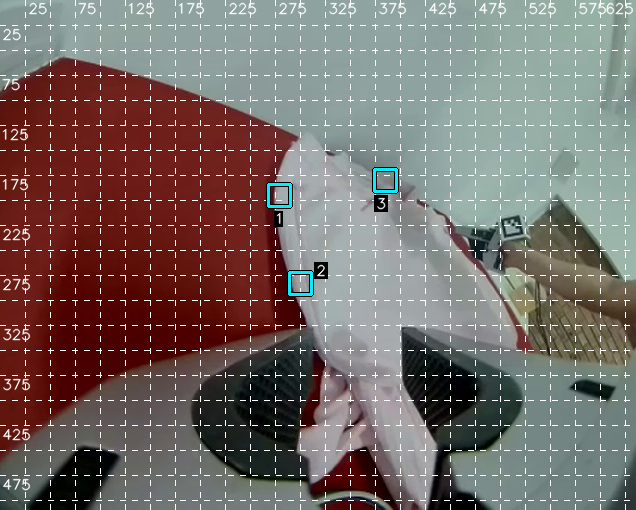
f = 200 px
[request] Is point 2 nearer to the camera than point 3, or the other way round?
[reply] point 2
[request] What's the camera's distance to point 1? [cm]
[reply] 20.9
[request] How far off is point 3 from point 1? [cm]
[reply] 36.7
